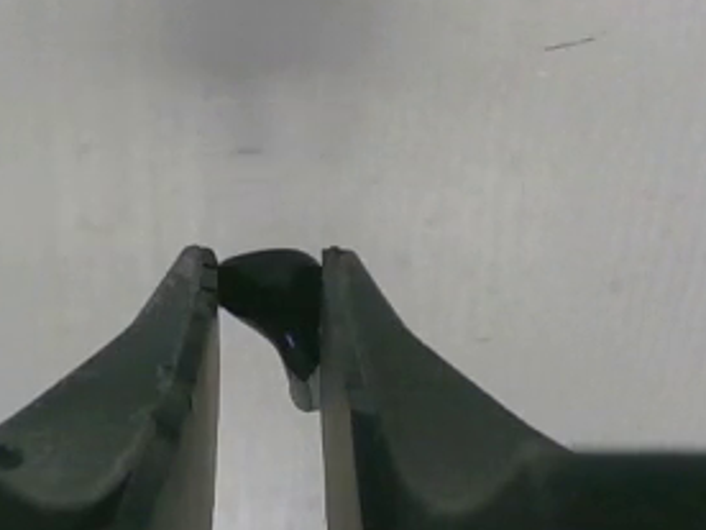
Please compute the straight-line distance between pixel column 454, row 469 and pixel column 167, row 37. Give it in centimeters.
roughly 13.0 centimeters
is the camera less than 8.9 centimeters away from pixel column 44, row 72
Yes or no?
no
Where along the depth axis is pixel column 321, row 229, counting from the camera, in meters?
roughly 0.204 meters
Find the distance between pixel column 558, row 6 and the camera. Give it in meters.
roughly 0.186 meters
